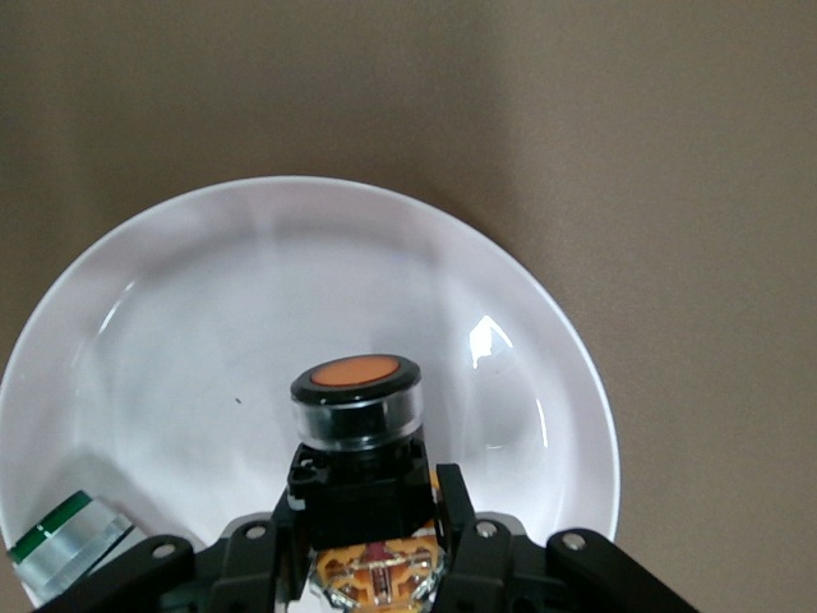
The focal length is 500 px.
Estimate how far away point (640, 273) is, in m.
0.150
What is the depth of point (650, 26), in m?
0.139
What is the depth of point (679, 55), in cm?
14.0
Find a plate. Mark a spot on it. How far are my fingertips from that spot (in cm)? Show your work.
Where the fingertips would meet: at (378, 488), depth ≈ 16.4 cm
Plate: at (155, 364), depth ≈ 15.2 cm
Ahead = object depth - fingertip depth = 15.2 - 16.4 = -1.2 cm
Right of the fingertips ≈ -6.9 cm
Down from the fingertips ≈ -4.2 cm
Straight-line distance = √(ahead² + right² + down²) = √((-1.2)² + (-6.9)² + (-4.2)²) = 8.2 cm
